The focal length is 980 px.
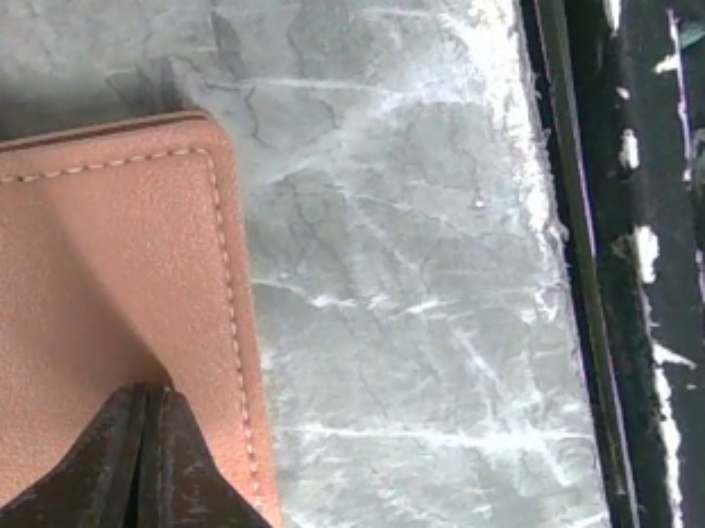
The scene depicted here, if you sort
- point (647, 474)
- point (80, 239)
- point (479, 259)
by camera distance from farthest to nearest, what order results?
1. point (647, 474)
2. point (479, 259)
3. point (80, 239)

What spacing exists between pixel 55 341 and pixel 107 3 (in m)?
0.049

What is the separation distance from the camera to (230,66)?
0.468ft

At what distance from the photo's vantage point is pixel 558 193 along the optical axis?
16.2 centimetres

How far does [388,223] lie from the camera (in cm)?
15.7

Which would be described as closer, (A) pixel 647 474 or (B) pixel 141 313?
(B) pixel 141 313

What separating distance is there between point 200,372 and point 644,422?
0.269 ft

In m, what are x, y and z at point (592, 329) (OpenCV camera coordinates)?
(0.039, 0.011, 0.172)

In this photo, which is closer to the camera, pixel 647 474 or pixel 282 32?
pixel 282 32

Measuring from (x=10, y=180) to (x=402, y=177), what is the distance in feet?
0.195

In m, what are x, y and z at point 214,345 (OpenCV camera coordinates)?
(-0.021, 0.012, 0.146)

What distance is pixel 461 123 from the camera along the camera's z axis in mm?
153

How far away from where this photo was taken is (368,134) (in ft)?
0.496

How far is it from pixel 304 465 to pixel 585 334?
0.172ft

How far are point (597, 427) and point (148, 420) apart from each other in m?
0.091

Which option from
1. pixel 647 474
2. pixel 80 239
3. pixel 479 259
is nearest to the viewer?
pixel 80 239

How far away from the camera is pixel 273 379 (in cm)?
16.4

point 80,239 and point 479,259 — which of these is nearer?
point 80,239

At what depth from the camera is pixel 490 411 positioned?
0.573 feet

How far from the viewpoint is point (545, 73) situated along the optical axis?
153 mm

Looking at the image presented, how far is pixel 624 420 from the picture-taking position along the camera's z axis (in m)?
0.181

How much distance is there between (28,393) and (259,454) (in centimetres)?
3.8

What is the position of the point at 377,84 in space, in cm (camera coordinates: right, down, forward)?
(0.3, -2.6, 14.8)
